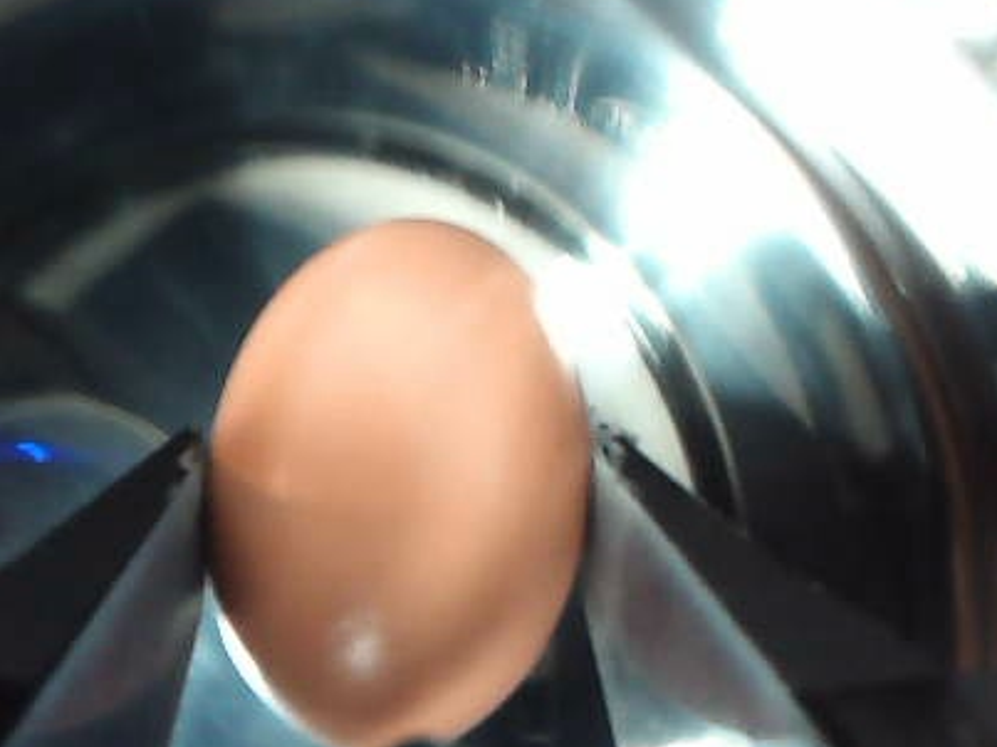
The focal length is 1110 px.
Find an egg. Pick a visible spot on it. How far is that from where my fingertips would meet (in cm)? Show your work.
Where the fingertips would meet: at (409, 456), depth ≈ 13.4 cm
Egg: at (399, 448), depth ≈ 11.2 cm
Ahead = object depth − fingertip depth = 11.2 − 13.4 = -2.2 cm
Right of the fingertips ≈ -0.1 cm
Down from the fingertips ≈ -0.5 cm
Straight-line distance = √(ahead² + right² + down²) = √((-2.2)² + (-0.1)² + (-0.5)²) = 2.3 cm
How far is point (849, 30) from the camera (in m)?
0.13
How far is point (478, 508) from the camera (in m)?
0.11
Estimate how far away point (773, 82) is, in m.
0.14
